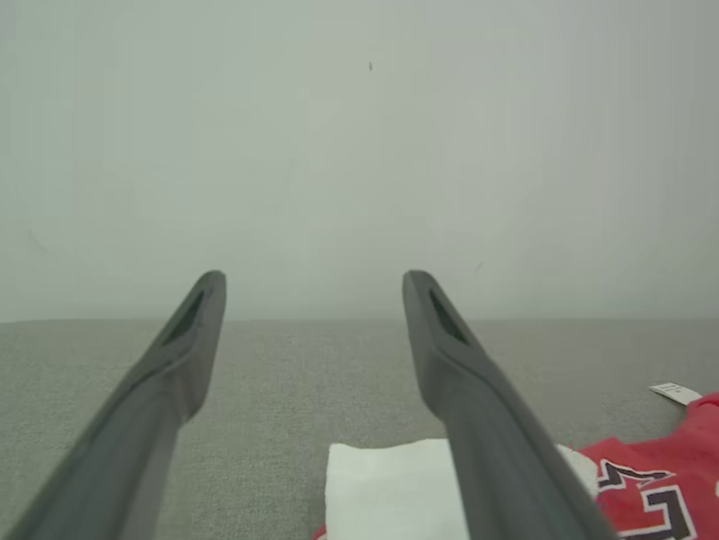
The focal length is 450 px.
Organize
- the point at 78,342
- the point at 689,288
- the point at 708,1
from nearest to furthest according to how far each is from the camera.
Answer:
the point at 78,342 < the point at 708,1 < the point at 689,288

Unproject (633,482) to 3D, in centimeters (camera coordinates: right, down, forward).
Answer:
(12.7, 9.9, 22.5)

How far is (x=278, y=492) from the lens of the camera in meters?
0.241

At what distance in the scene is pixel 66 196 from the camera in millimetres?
472

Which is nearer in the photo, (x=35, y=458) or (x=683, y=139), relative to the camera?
(x=35, y=458)

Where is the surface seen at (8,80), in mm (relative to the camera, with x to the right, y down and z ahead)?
(-375, -202, 417)

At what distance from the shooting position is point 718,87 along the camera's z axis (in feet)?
1.886

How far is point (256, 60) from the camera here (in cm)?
46.0

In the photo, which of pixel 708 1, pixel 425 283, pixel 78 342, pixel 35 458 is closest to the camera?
pixel 425 283

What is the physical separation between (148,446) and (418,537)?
0.481 ft

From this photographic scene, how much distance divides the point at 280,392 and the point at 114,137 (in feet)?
1.147

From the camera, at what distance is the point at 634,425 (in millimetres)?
325

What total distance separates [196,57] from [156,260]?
0.242 metres

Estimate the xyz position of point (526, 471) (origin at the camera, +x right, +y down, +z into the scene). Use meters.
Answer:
(0.022, 0.027, 0.065)

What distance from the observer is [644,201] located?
0.615 m

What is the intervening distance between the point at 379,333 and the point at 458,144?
0.261 meters

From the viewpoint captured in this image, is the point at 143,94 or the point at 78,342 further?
the point at 143,94

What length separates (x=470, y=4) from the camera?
483mm

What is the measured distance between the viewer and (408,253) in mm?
580

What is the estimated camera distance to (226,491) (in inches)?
9.34

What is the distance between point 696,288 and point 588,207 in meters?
0.229

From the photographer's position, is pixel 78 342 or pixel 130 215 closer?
pixel 78 342

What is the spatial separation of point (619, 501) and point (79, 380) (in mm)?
334
